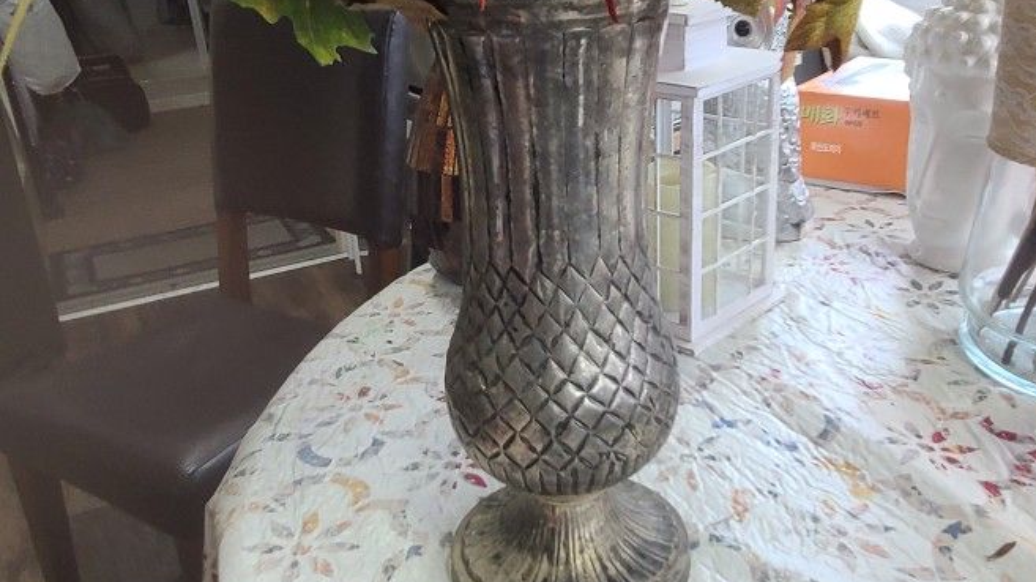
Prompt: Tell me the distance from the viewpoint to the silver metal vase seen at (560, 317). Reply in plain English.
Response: The silver metal vase seen at (560, 317) is at a depth of 725 millimeters.

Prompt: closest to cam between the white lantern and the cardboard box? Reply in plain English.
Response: Out of the white lantern and the cardboard box, closest to the camera is the white lantern.

